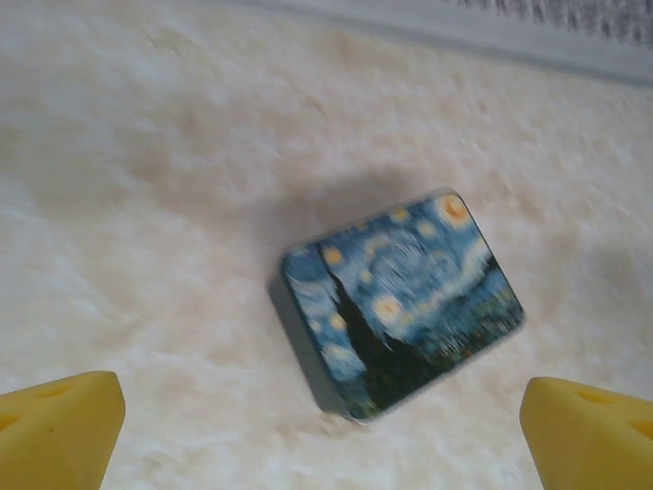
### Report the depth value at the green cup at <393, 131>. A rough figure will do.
I can't tell, because I don't see any green cup.

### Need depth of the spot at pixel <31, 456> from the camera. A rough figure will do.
67 millimeters

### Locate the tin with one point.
<403, 301>

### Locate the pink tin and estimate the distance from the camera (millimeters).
I'd need a view that shows the pink tin, and this one doesn't.

